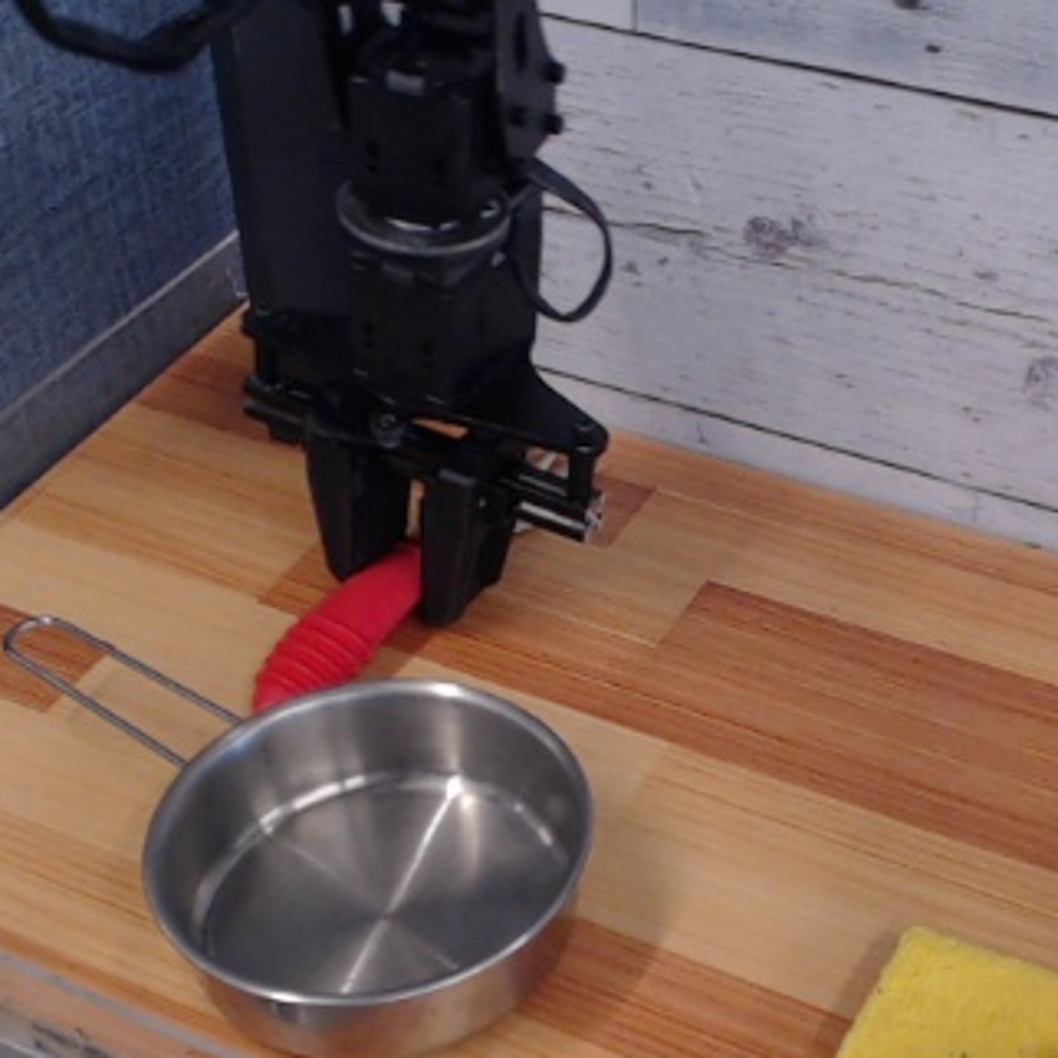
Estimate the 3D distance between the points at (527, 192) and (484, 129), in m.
0.035
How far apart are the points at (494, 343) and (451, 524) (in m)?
0.045
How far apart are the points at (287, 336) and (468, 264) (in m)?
0.064
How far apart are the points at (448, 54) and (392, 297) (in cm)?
5.6
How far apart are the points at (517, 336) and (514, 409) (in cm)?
2.7
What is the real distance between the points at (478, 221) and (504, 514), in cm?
7.4
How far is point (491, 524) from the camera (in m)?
0.500
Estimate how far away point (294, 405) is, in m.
0.512
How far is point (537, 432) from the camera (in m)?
0.480
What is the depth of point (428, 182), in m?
0.449
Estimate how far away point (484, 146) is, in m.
0.450
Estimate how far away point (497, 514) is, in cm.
50.1
